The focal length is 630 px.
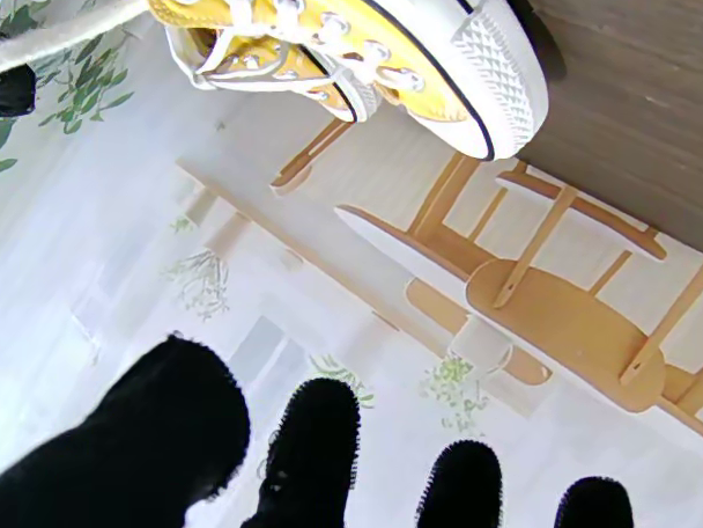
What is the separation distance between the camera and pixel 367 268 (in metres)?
0.549

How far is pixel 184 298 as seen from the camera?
2.123ft

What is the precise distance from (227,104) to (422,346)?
1.190 feet

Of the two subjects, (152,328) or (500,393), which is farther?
(152,328)

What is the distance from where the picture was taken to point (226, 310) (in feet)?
2.020

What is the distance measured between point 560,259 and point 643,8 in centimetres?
28.9

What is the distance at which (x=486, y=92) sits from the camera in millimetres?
256

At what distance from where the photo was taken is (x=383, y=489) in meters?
0.482

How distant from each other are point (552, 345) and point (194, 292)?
360 mm

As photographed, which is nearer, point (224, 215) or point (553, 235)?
point (553, 235)

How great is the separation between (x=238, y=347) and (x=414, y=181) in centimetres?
22.2

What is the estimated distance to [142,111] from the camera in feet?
2.544

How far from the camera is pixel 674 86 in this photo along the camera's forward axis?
0.221 meters

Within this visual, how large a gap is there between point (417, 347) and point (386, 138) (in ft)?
0.648

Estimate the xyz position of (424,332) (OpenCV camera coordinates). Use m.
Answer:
(0.059, 0.056, 0.502)

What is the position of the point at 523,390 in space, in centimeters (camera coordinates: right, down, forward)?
(12.6, 9.3, 44.6)

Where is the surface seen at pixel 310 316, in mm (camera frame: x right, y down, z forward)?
(-36, 48, 564)

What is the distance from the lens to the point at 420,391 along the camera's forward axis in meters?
0.490

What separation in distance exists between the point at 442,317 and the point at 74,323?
1.428ft

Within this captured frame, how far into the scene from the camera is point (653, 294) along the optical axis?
41.7 centimetres
